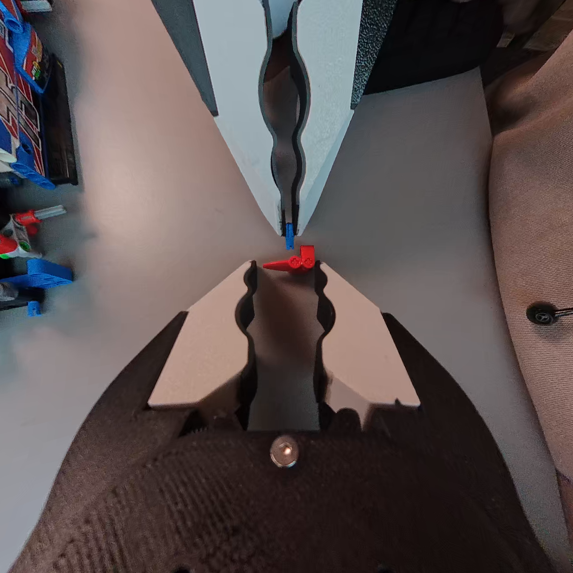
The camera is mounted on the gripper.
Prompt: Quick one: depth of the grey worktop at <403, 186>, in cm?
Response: 17.7 cm

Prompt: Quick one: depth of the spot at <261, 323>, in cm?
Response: 14.9 cm

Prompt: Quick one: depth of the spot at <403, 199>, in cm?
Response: 17.4 cm

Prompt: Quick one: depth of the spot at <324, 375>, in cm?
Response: 7.1 cm

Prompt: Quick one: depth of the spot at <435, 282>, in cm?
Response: 16.4 cm

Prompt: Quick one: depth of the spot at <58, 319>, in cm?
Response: 13.9 cm

